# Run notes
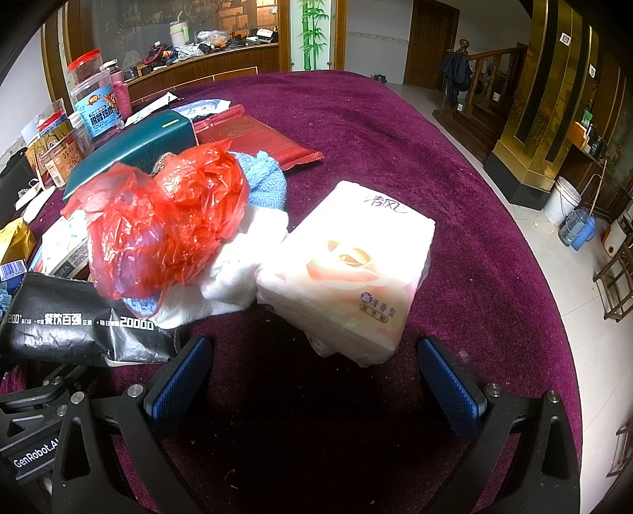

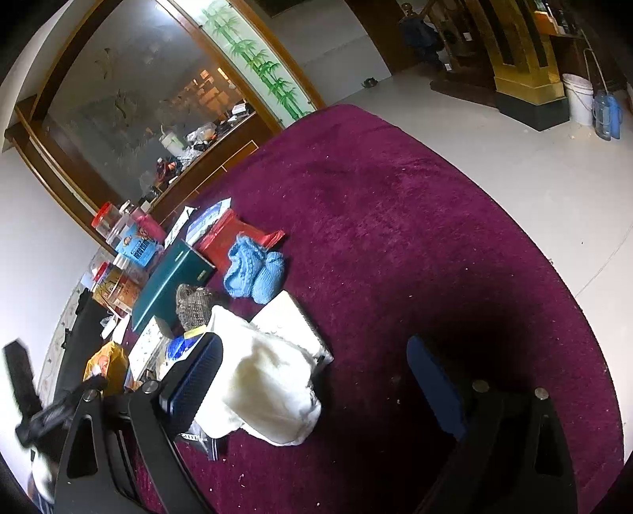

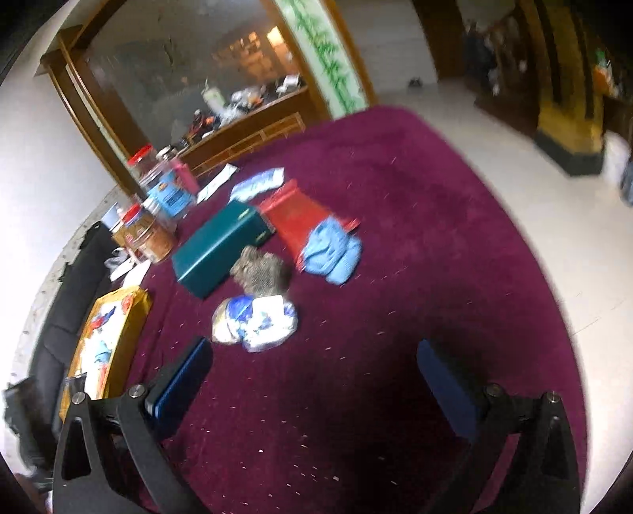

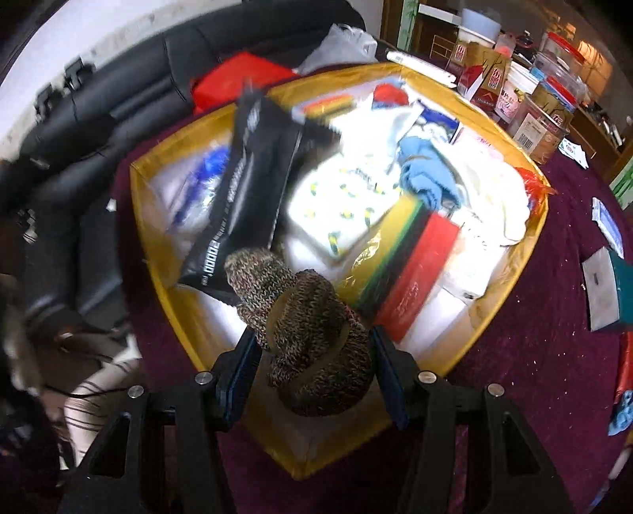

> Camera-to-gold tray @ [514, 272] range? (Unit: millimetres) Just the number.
114
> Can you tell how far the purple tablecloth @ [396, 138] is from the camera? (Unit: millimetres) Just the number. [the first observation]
240
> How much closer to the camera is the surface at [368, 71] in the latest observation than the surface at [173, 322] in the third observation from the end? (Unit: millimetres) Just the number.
82
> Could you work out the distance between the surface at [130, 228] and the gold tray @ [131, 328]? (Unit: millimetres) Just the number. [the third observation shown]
222
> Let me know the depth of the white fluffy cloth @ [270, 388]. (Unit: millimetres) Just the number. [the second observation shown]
120
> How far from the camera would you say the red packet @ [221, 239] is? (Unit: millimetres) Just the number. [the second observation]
310
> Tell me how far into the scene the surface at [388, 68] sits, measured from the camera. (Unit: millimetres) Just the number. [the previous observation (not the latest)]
2898
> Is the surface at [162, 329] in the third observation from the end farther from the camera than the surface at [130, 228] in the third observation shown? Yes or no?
no
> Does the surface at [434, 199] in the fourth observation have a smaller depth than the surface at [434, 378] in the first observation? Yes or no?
no
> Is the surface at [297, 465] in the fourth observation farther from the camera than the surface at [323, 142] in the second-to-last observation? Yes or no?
no
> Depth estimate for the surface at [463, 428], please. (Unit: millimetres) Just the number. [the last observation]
110
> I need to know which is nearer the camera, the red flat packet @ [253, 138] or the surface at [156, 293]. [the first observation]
surface at [156, 293]
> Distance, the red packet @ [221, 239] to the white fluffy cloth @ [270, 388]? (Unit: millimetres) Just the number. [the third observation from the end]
240
